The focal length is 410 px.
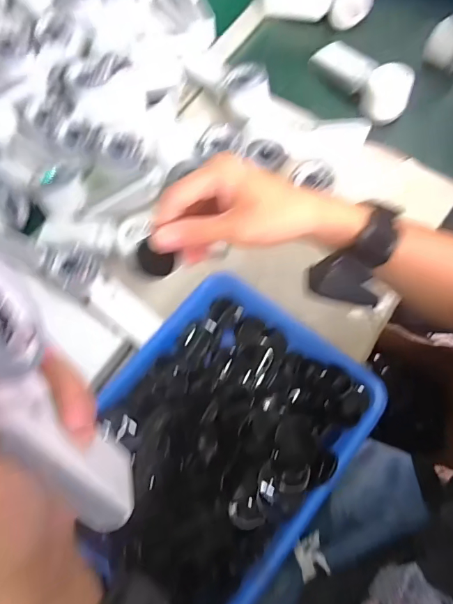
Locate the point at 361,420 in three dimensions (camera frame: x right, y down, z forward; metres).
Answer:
(0.144, 0.127, 0.422)

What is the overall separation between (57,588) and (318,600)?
1.246 ft

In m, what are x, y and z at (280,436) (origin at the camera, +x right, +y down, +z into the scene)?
(0.055, 0.137, 0.402)

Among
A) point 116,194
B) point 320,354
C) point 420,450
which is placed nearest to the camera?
point 320,354

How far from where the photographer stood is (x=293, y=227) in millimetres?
312

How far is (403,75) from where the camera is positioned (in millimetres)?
567

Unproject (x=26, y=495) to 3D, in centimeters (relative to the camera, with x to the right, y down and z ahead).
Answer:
(-8.9, 8.7, 18.2)

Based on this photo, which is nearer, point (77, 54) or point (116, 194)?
point (116, 194)

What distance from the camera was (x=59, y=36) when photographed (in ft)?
2.129

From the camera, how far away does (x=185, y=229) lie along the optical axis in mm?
311

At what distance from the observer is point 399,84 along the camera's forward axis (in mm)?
573

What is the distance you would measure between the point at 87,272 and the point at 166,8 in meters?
0.491

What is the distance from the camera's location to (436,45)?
61.5 cm

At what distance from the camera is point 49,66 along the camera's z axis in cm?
63.1

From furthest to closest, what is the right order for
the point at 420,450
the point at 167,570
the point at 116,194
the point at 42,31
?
the point at 420,450 > the point at 42,31 > the point at 116,194 > the point at 167,570

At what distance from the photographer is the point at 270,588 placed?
1.628 feet

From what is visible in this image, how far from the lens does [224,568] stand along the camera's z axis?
0.366 m

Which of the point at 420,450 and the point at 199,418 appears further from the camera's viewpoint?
the point at 420,450

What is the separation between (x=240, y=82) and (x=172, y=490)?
1.760 feet

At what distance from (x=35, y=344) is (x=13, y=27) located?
62.9 cm

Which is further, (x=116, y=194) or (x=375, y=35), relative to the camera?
(x=375, y=35)

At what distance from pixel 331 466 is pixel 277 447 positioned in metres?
0.059

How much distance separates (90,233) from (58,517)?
0.362 m
